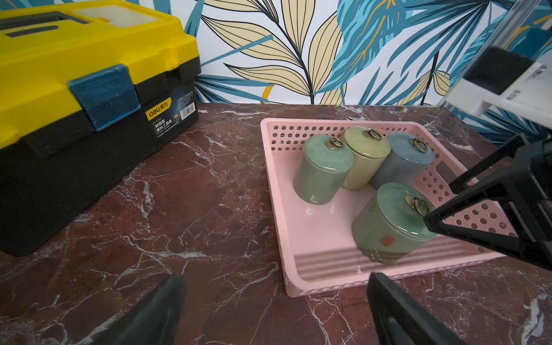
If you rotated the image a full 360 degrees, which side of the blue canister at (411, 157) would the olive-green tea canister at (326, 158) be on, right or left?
Left.

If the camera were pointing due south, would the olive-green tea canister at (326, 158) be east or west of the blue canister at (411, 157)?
East.

